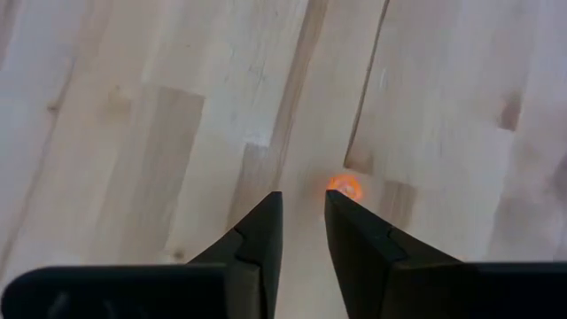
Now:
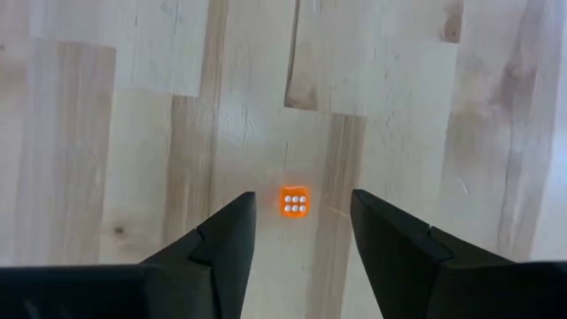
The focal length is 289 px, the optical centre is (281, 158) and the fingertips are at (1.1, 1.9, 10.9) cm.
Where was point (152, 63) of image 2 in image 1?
[233, 114]
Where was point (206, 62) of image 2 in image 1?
[280, 117]
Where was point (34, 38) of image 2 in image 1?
[143, 82]
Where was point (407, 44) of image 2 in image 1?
[464, 127]
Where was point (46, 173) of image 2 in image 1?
[128, 195]
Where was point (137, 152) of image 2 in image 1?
[207, 187]
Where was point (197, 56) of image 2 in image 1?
[272, 112]
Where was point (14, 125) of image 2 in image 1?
[110, 151]
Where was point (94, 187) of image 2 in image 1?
[165, 213]
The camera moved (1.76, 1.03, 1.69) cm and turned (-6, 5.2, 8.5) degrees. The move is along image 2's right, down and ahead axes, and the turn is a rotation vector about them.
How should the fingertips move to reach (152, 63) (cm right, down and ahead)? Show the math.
In image 1: (233, 114)
Lens distortion: small
With the camera's turn undone = (233, 114) rotated by (6, -5.2, -8.5) degrees = (196, 91)
Shift in x = 196 - 152 = 44 px
Pixels from centre = 196 - 281 = -85 px
Depth = (focal length · move right - pixels from centre · move ahead) / shift = (289 · 1.76 - (-85) · 1.69) / 44 = (508.64 - (-143.65)) / 44 = 652.29 / 44 = 14.8 cm
Right of the camera = (x - centre x) · depth / focal length = (152 - 281) · 14.8 / 289 = -6.6 cm
Down from the camera = (y - centre y) · depth / focal length = (63 - 158) · 14.8 / 289 = -4.9 cm
Offset = (right, down, depth) - fingertips = (-6.6, -4.9, 14.8) - (1.1, 1.9, 10.9) = (-7.7, -6.8, 3.9) cm
Between the fingers? no
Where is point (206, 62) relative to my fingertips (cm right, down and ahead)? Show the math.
In image 1: (280, 117)
Lens distortion: small
With the camera's turn undone = (280, 117) rotated by (6, -5.2, -8.5) degrees = (245, 88)
Shift in x = 245 - 206 = 39 px
Pixels from centre = 245 - 281 = -36 px
Depth = (focal length · move right - pixels from centre · move ahead) / shift = (289 · 1.76 - (-36) · 1.69) / 39 = (508.64 - (-60.84)) / 39 = 569.48 / 39 = 14.6 cm
Right of the camera = (x - centre x) · depth / focal length = (206 - 281) · 14.6 / 289 = -3.8 cm
Down from the camera = (y - centre y) · depth / focal length = (62 - 158) · 14.6 / 289 = -4.8 cm
Offset = (right, down, depth) - fingertips = (-3.8, -4.8, 14.6) - (1.1, 1.9, 10.9) = (-4.9, -6.7, 3.7) cm
Between the fingers? no
